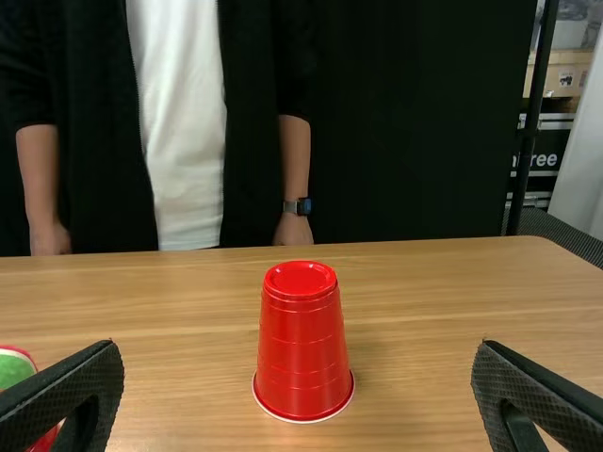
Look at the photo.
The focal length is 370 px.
distance camera to the black curtain at column 415, row 122	85.5 cm
shallower of the point at column 181, row 363 and the dark rack at column 532, row 122	the point at column 181, row 363
the point at column 428, row 316 camera depth	44.1 cm
